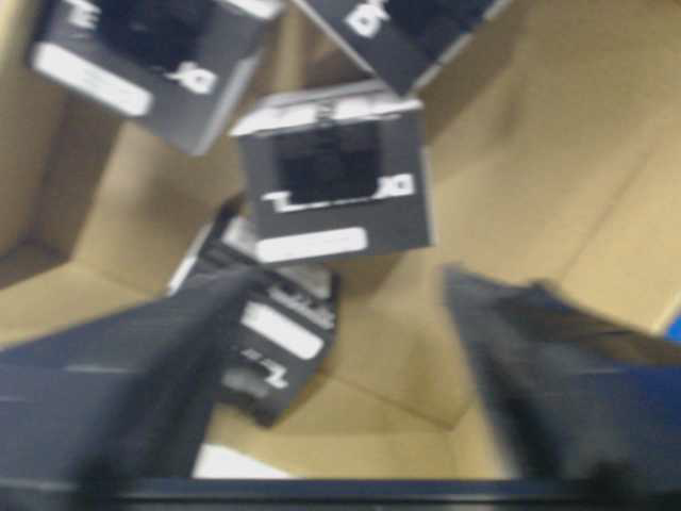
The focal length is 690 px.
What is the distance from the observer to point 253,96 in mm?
263

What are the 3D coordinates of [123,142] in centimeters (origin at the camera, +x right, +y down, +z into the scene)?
(-8.6, -4.9, 27.2)

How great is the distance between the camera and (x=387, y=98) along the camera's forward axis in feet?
0.736

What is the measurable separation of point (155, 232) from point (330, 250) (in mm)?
94

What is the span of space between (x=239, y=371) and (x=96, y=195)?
98mm

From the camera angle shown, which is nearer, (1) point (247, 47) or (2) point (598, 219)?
(1) point (247, 47)

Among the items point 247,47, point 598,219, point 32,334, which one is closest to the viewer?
point 247,47

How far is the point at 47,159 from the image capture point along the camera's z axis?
0.894 ft

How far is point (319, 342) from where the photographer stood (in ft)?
0.800

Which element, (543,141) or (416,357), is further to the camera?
(416,357)

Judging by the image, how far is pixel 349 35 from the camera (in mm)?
202

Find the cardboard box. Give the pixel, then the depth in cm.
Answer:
(510, 159), 27.2 cm

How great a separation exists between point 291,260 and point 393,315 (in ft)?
0.271

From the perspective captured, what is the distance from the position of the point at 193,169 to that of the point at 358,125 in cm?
8.9

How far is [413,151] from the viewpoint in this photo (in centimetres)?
21.5

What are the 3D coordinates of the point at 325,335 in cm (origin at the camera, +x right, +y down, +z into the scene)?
(-0.6, 2.5, 24.4)

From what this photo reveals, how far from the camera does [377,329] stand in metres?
0.304

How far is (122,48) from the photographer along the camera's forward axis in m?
0.203
